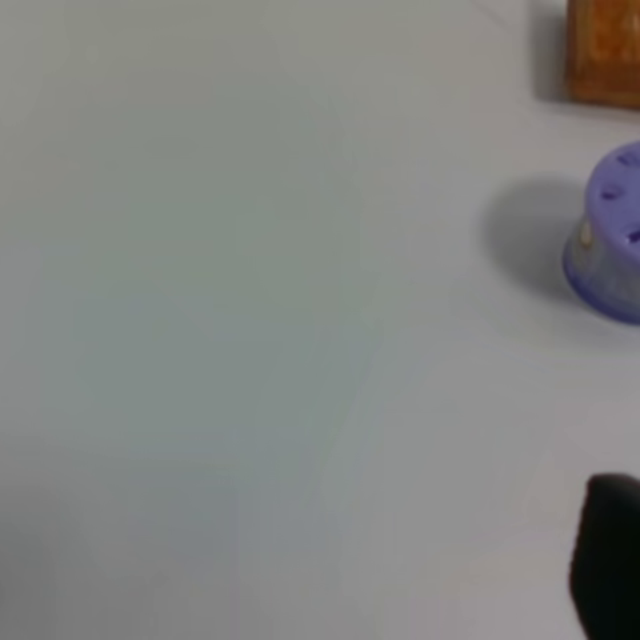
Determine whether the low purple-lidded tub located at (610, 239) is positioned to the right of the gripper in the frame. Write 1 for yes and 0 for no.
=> 1
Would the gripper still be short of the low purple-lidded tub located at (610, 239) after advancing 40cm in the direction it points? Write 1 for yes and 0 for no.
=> 0
